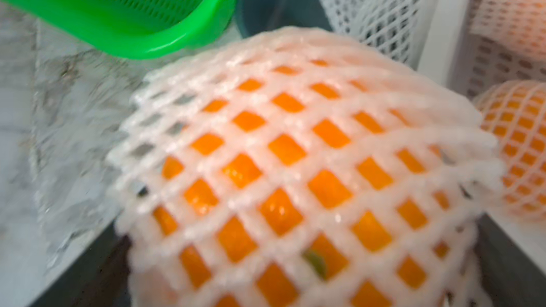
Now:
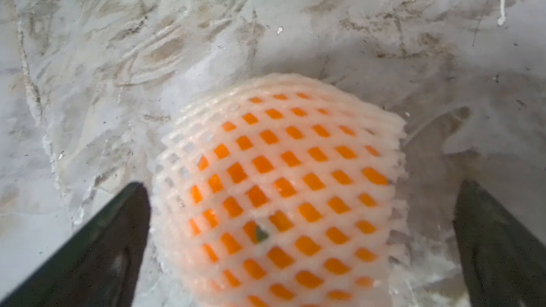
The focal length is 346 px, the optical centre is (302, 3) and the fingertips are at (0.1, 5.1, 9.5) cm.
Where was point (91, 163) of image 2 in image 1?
[71, 221]
